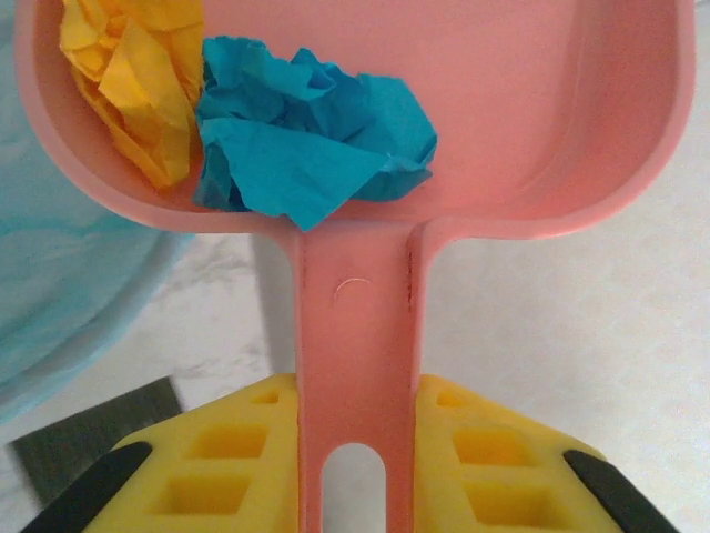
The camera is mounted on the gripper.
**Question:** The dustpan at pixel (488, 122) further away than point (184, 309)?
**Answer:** No

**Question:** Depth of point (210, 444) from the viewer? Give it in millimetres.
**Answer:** 74 millimeters

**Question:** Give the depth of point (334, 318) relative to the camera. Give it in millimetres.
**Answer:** 86 millimeters

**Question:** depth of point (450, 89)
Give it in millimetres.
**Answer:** 117 millimeters

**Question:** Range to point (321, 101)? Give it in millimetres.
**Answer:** 91 millimeters

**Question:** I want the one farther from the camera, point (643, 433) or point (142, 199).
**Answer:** Point (643, 433)

